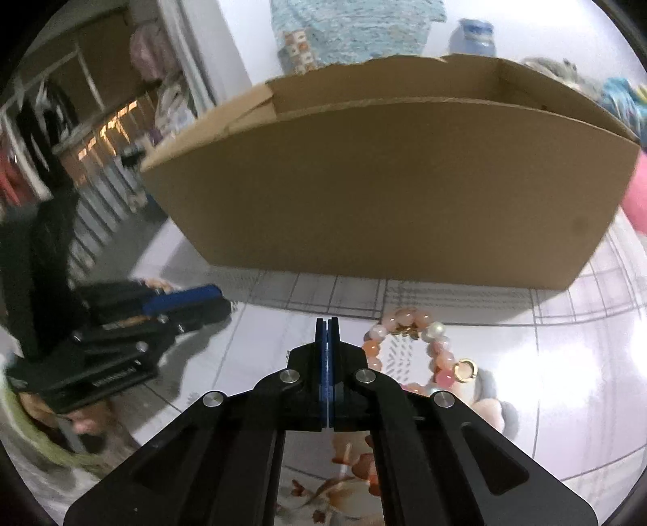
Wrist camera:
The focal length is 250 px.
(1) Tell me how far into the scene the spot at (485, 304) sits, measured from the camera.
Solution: Maybe 14.4 centimeters.
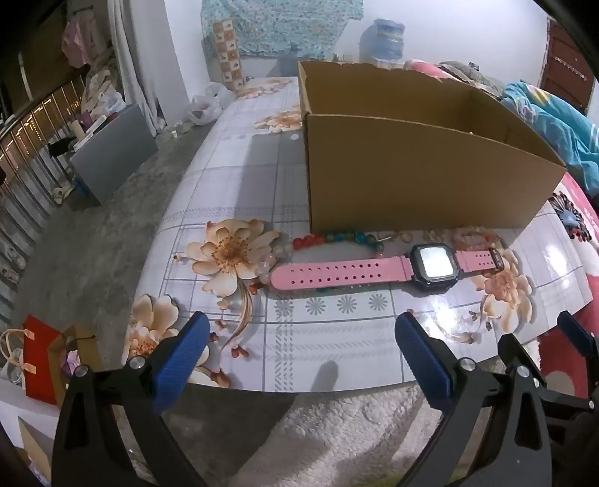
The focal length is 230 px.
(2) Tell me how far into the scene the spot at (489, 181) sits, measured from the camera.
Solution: Maybe 14.4 centimeters.
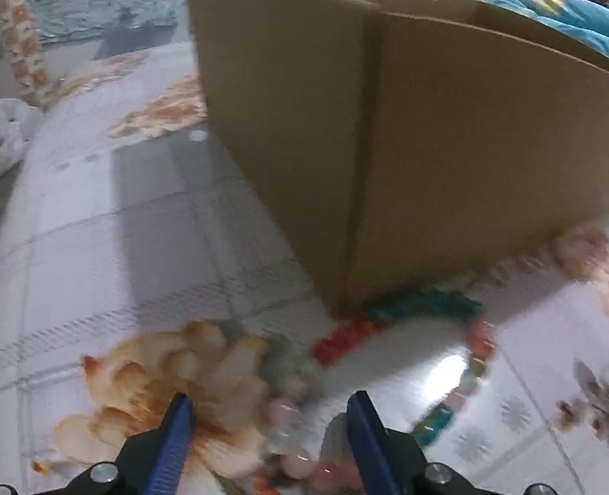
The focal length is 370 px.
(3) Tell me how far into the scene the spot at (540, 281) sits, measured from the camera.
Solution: Maybe 17.4 centimeters.
